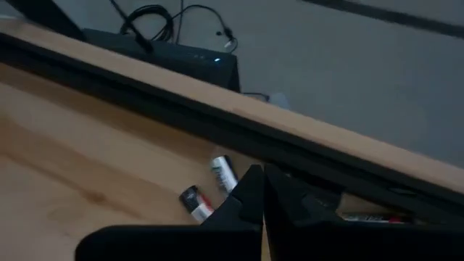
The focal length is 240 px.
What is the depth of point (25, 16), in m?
0.225
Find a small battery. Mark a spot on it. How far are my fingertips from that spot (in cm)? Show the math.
Where the fingertips would meet: at (256, 171), depth ≈ 10.9 cm
Small battery: at (196, 202), depth ≈ 14.6 cm
Forward = object depth - fingertip depth = 14.6 - 10.9 = 3.7 cm
Right of the fingertips ≈ -3.4 cm
Down from the fingertips ≈ 2.5 cm
Straight-line distance = sqrt(forward^2 + right^2 + down^2) = sqrt(3.7^2 + (-3.4)^2 + 2.5^2) = 5.6 cm
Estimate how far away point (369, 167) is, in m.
0.136
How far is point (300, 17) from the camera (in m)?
1.199
